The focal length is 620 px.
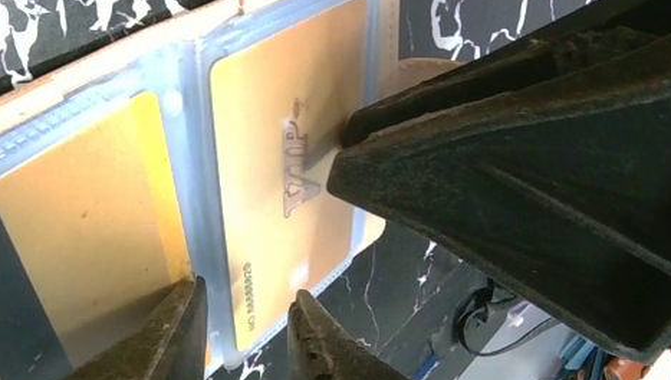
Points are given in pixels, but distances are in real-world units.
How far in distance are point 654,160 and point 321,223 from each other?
0.296ft

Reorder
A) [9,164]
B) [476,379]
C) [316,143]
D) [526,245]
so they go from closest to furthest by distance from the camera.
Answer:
[9,164] < [526,245] < [316,143] < [476,379]

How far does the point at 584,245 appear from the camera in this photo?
142 millimetres

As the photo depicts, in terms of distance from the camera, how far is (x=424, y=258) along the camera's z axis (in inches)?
11.06

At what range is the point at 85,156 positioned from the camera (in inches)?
4.24

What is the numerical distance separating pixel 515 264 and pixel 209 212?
7.1 cm

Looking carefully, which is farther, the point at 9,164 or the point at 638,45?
the point at 638,45

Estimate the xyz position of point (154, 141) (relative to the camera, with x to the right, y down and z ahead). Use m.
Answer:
(-0.036, -0.010, 0.121)

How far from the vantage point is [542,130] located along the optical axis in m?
0.13

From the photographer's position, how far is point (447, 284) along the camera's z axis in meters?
0.32

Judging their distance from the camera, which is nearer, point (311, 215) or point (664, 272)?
point (664, 272)

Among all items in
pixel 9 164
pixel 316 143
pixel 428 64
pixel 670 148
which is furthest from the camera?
pixel 428 64

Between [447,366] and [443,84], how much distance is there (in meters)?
0.27

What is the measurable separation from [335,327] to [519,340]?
435mm

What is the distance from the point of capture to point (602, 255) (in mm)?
142

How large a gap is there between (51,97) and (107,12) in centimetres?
1.9

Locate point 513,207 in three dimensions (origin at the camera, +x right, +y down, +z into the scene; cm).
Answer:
(3.8, 0.4, 14.2)

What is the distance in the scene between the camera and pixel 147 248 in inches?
5.09

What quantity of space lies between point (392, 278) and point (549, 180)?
13.4cm

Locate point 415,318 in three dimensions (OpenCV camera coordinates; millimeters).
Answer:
(38, 63, 310)

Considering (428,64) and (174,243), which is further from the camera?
(428,64)

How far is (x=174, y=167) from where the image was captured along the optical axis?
128mm

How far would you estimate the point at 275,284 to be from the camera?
0.18m
